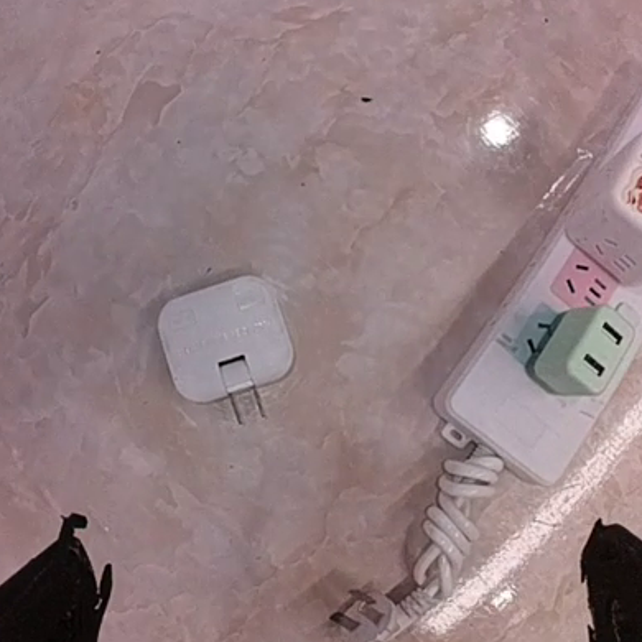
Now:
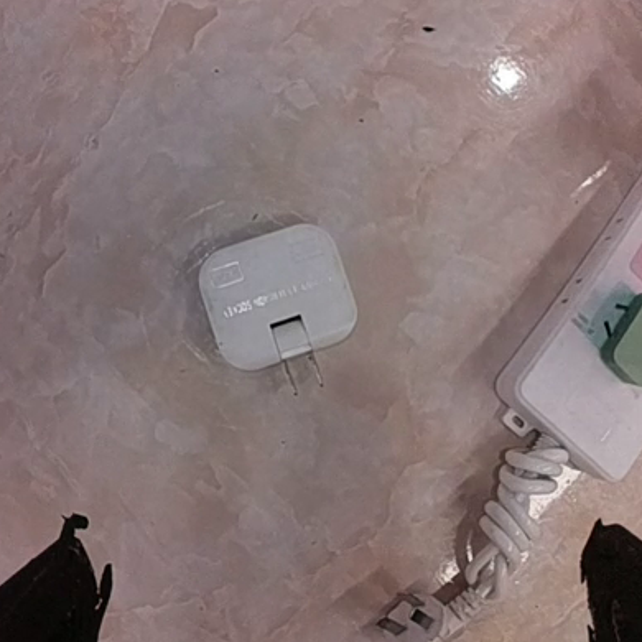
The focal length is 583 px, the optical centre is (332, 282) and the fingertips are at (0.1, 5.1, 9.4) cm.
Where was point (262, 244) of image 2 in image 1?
[212, 293]
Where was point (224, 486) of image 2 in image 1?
[180, 504]
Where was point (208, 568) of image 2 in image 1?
[166, 578]
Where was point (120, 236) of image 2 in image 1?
[95, 285]
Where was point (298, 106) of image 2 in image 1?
[248, 172]
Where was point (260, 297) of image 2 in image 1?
[210, 339]
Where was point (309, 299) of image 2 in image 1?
[252, 341]
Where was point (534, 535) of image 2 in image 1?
[473, 537]
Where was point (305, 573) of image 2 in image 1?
[251, 585]
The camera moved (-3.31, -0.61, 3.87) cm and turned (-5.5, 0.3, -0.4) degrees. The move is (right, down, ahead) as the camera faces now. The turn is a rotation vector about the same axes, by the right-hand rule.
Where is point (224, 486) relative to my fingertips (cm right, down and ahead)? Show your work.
Same point in image 1: (180, 504)
Lens distortion: too large to triangulate
Depth by eye ~ 26.3 cm
Right of the camera ~ -5.2 cm
Down from the camera ~ 9.7 cm
From the fingertips = (right, down, depth) - fingertips = (-5.2, 9.7, 26.3) - (0.1, 5.1, 9.4) = (-5.3, 4.6, 16.9) cm
If I closed now, would that point be between the fingertips? no
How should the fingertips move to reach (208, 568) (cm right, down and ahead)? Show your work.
Same point in image 1: (166, 578)
Lens distortion: too large to triangulate
Depth by eye ~ 25.8 cm
Right of the camera ~ -6.1 cm
Down from the camera ~ 14.0 cm
From the fingertips = (right, down, depth) - fingertips = (-6.1, 14.0, 25.8) - (0.1, 5.1, 9.4) = (-6.2, 8.9, 16.4) cm
If I closed now, would that point be between the fingertips? no
